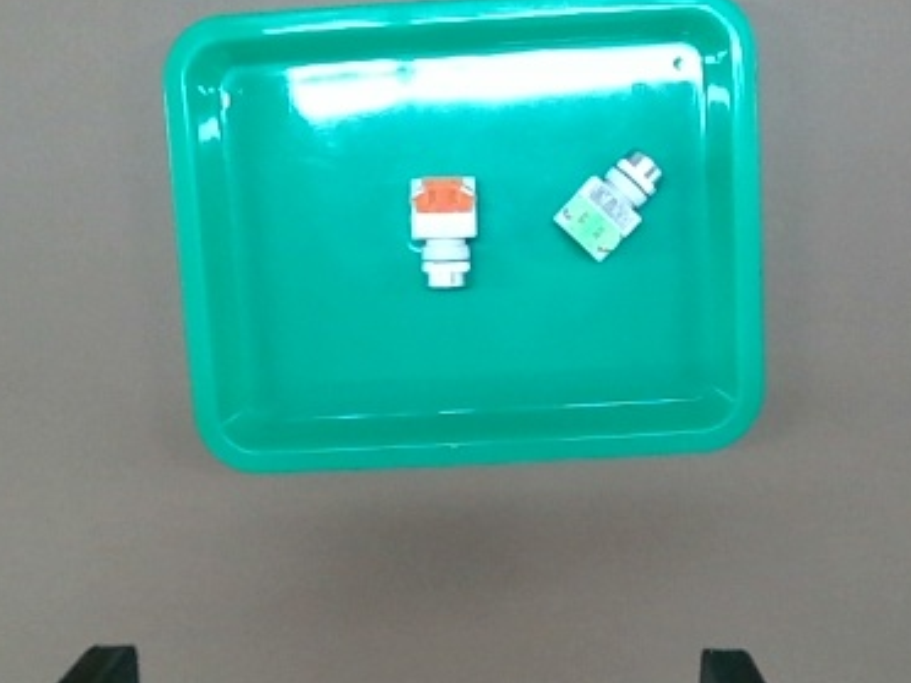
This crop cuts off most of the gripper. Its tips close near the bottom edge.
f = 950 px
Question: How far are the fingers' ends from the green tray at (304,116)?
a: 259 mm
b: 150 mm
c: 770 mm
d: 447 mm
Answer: d

